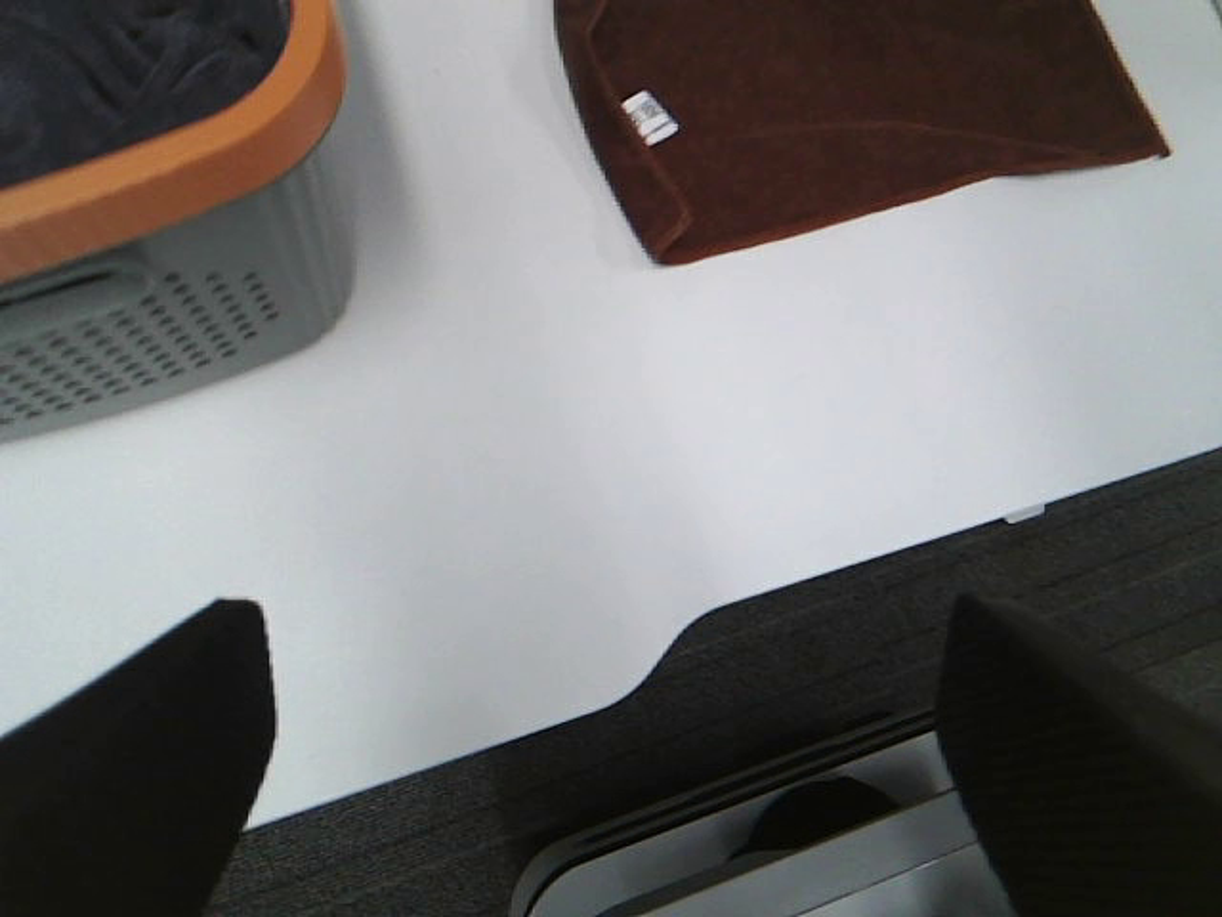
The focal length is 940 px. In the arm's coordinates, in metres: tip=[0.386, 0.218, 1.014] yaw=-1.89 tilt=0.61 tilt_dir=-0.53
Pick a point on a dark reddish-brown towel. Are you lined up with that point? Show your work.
Dark reddish-brown towel: pixel (825, 113)
Spot straight below the gripper: (489, 643)
Offset right in the picture ≈ 0.163 m
Offset up in the picture ≈ 0.270 m
Picture right, in the arm's axes = (cos(yaw), sin(yaw)) = (cos(-1.89), sin(-1.89)) = (-0.314, -0.949)
Picture up, in the arm's axes = (-sin(yaw), cos(yaw)) = (0.949, -0.314)
Move = offset right * picture right + offset up * picture up = 0.163 * (-0.314, -0.949) + 0.270 * (0.949, -0.314) = (0.205, -0.239) m
Target = tip + move = (0.386, 0.218) + (0.205, -0.239) = (0.591, -0.021) m
Length of the move = sqrt(0.205^2 + (-0.239)^2) = 0.315 m
Lined up (within 0.02 m)? 0.315 >= 0.02, so no
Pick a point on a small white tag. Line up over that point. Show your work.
Small white tag: pixel (655, 125)
Spot straight below the gripper: (489, 643)
Offset right in the picture ≈ 0.073 m
Offset up in the picture ≈ 0.254 m
Picture right, in the arm's axes = (cos(yaw), sin(yaw)) = (cos(-1.89), sin(-1.89)) = (-0.314, -0.949)
Picture up, in the arm's axes = (-sin(yaw), cos(yaw)) = (0.949, -0.314)
Move = offset right * picture right + offset up * picture up = 0.073 * (-0.314, -0.949) + 0.254 * (0.949, -0.314) = (0.218, -0.149) m
Target = tip + move = (0.386, 0.218) + (0.218, -0.149) = (0.604, 0.069) m
Length of the move = sqrt(0.218^2 + (-0.149)^2) = 0.264 m
Already lined up (within 0.02 m)? 0.264 >= 0.02, so no
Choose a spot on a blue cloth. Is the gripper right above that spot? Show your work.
Blue cloth: pixel (100, 75)
Spot straight below the gripper: (489, 643)
Offset right in the picture ≈ -0.150 m
Offset up in the picture ≈ 0.195 m
Picture right, in the arm's axes = (cos(yaw), sin(yaw)) = (cos(-1.89), sin(-1.89)) = (-0.314, -0.949)
Picture up, in the arm's axes = (-sin(yaw), cos(yaw)) = (0.949, -0.314)
Move = offset right * picture right + offset up * picture up = -0.150 * (-0.314, -0.949) + 0.195 * (0.949, -0.314) = (0.232, 0.081) m
Target = tip + move = (0.386, 0.218) + (0.232, 0.081) = (0.618, 0.299) m
Length of the move = sqrt(0.232^2 + 0.081^2) = 0.246 m
Lined up (within 0.02 m)? 0.246 >= 0.02, so no
